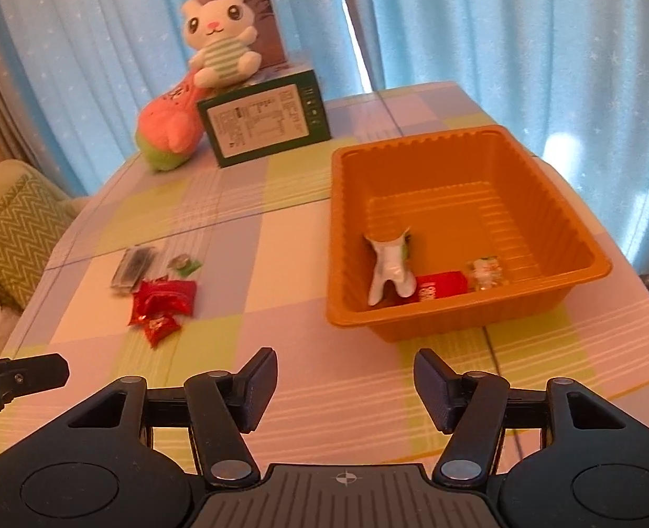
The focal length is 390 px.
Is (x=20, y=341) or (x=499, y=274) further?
(x=20, y=341)

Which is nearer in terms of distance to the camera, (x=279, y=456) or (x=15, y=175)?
(x=279, y=456)

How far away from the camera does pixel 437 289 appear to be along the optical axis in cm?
31.4

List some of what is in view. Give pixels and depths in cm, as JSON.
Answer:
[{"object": "tray", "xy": [583, 262], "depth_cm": 25.8}, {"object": "curtains", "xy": [556, 31], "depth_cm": 64.3}]

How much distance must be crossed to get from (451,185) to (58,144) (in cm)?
149.2

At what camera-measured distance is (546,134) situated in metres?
0.820

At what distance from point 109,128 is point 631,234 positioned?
65.96 inches

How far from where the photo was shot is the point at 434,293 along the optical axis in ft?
1.023

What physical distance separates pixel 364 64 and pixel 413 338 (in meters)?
0.694

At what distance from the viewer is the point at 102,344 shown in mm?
400

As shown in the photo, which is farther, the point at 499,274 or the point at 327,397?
the point at 499,274

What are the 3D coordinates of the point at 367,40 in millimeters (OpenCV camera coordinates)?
(88, -483, 751)

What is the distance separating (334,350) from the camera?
327 mm

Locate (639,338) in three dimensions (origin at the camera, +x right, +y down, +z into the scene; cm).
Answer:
(25.8, 6.2, 24.4)

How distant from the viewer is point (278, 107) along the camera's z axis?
0.596m

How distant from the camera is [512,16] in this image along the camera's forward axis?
650 millimetres

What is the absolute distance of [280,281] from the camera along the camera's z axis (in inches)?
16.12

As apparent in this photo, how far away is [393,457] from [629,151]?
0.933m
